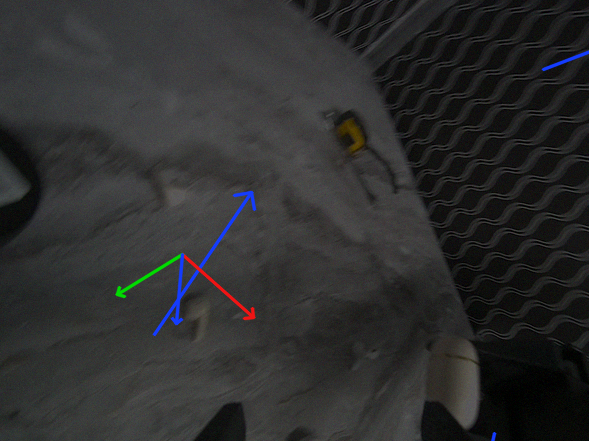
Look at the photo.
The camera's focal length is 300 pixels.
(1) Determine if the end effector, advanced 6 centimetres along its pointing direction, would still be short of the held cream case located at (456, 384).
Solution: No
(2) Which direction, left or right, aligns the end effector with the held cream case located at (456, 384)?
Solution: right
